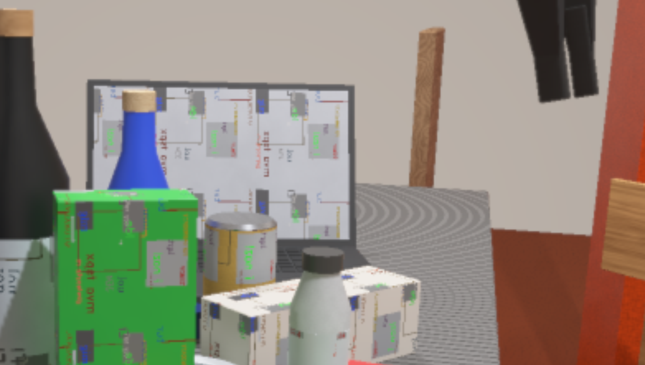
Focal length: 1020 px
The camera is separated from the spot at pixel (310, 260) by 731 millimeters.
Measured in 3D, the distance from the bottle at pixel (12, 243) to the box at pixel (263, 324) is 226 millimeters.
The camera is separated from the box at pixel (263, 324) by 816 millimeters.
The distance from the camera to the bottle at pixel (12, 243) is 675 millimeters.
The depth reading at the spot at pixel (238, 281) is 900 millimeters.
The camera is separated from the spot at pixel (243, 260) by 897 millimeters.
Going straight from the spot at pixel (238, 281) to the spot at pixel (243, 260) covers 20 millimeters.
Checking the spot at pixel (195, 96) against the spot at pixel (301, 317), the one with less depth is the spot at pixel (301, 317).
